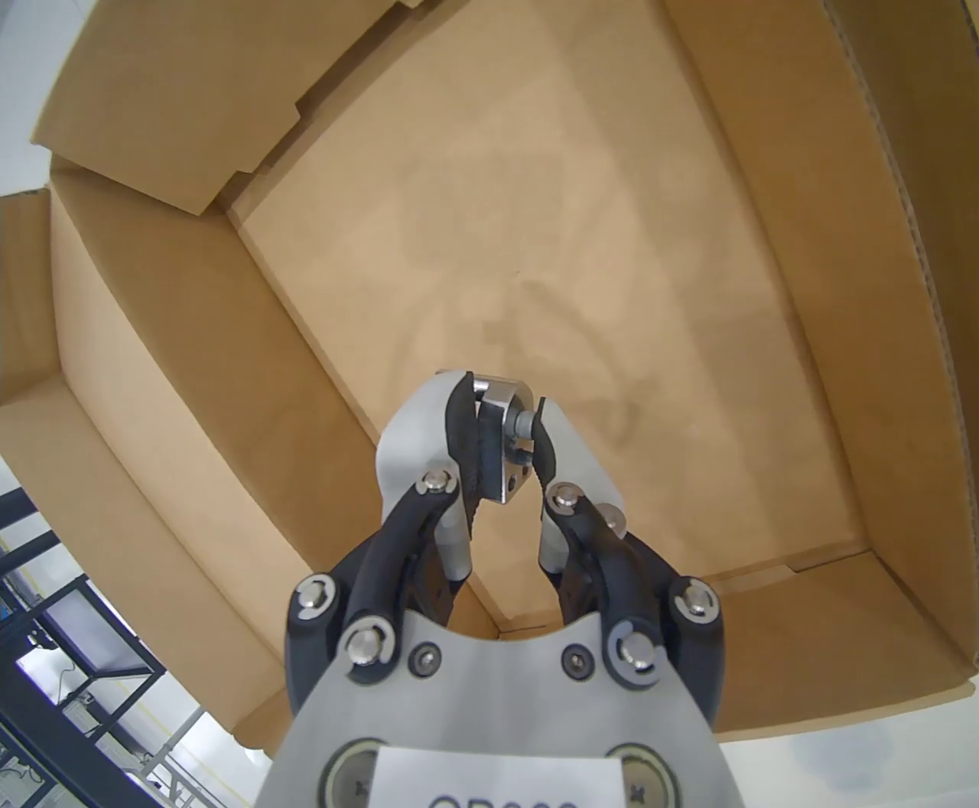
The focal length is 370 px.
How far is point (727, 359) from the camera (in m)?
0.141
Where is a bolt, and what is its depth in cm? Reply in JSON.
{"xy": [503, 450], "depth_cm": 12.9}
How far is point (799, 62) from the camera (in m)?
0.084
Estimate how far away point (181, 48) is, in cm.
10.3
